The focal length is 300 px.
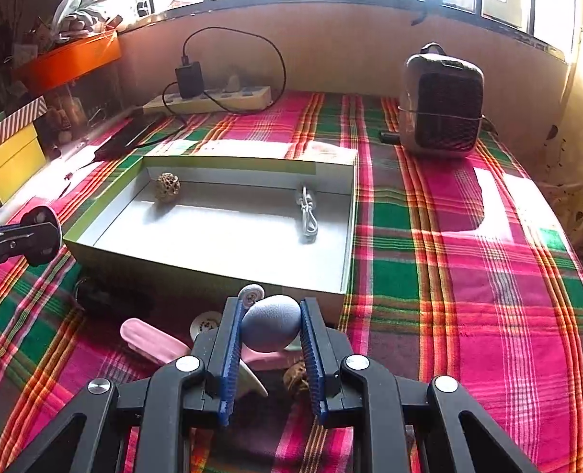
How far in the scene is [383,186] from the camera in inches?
11.98

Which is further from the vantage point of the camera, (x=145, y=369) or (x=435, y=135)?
(x=435, y=135)

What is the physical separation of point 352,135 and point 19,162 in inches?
23.31

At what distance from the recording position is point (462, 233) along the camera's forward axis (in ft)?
0.825

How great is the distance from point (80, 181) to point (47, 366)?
29.9cm

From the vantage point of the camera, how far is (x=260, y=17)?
0.465 metres

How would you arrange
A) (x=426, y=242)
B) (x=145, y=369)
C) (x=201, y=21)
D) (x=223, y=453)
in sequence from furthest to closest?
(x=201, y=21) → (x=426, y=242) → (x=145, y=369) → (x=223, y=453)

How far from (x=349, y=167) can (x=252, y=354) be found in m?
0.190

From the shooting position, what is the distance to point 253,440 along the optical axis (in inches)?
5.37

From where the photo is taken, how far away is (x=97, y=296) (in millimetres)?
183

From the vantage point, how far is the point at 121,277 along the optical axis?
21.7cm

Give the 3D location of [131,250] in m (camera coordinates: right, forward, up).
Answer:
(-0.148, 0.245, -0.013)

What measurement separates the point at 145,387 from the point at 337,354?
0.059m

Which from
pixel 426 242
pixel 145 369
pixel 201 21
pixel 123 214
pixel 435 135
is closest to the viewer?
pixel 145 369

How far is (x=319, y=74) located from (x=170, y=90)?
34.7 cm

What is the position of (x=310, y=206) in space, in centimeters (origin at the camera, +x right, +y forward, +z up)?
(1.7, 26.2, 2.7)

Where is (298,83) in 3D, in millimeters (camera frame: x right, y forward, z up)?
(19, 556, 318)

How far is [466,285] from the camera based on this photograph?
207mm

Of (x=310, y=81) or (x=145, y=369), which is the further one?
(x=310, y=81)

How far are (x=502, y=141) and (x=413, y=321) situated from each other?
0.445m

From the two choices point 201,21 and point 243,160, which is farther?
point 201,21

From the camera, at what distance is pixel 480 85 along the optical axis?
0.275 meters

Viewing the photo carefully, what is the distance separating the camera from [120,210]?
0.284m
